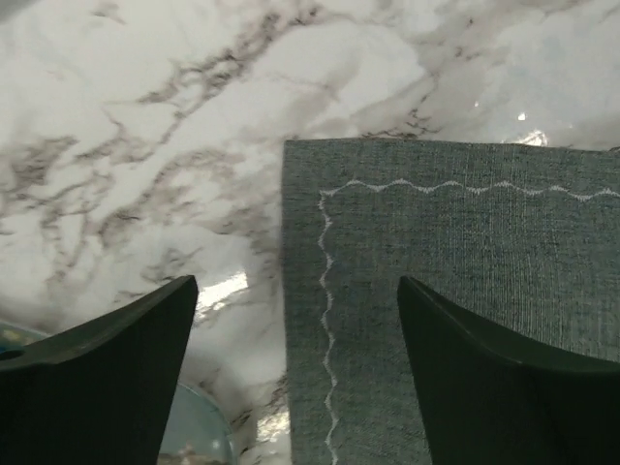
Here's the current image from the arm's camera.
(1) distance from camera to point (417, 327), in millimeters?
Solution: About 126 millimeters from the camera.
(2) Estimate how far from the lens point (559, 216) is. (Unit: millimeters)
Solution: Roughly 181 millimeters.
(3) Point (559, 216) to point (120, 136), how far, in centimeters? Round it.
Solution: Somewhere around 22 centimeters.
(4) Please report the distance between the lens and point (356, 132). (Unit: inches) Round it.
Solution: Point (356, 132) sits about 7 inches away.
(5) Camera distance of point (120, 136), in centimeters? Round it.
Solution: Roughly 20 centimeters.
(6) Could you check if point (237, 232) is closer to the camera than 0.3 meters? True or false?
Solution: true
